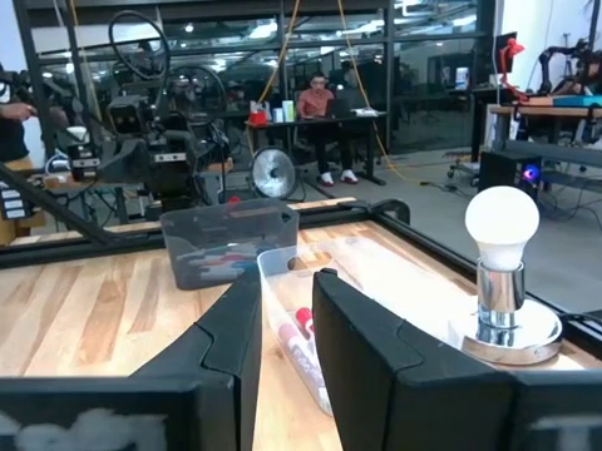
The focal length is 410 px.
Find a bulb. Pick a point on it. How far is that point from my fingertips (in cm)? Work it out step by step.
Where the fingertips would meet: pixel (295, 291), depth ≈ 10.9 cm
Bulb: pixel (503, 211), depth ≈ 35.6 cm
Ahead = object depth - fingertip depth = 35.6 - 10.9 = 24.7 cm
Right of the fingertips ≈ 20.7 cm
Down from the fingertips ≈ -2.8 cm
Total distance = sqrt(ahead^2 + right^2 + down^2) = sqrt(24.7^2 + 20.7^2 + (-2.8)^2) = 32.3 cm
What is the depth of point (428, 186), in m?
4.067
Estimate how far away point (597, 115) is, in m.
2.551
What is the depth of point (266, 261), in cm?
56.2
